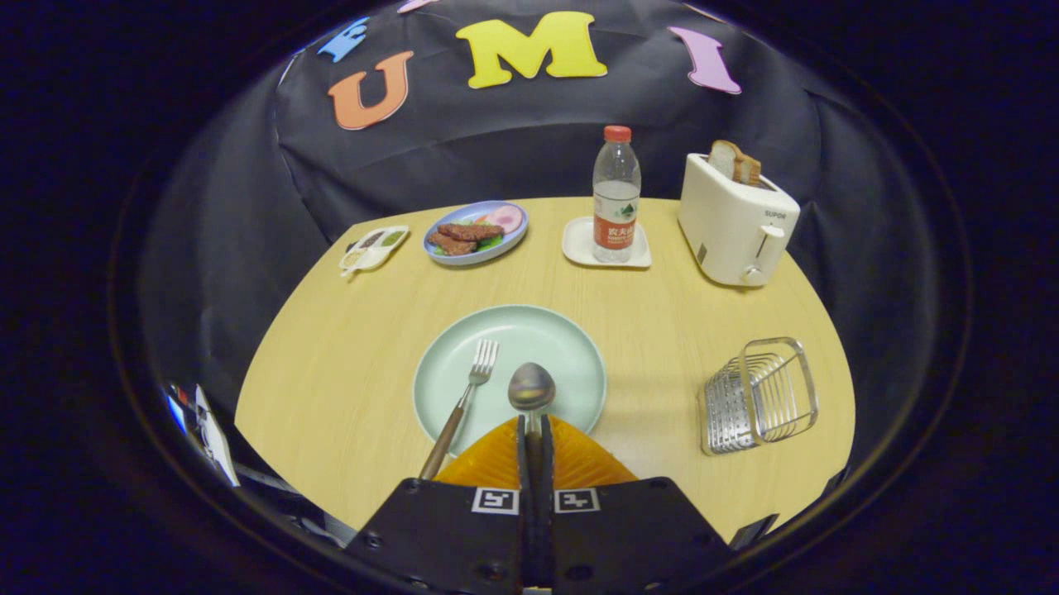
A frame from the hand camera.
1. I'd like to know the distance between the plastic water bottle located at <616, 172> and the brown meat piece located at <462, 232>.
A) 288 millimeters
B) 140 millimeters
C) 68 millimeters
A
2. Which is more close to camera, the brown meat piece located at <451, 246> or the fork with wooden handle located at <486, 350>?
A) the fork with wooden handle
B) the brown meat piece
A
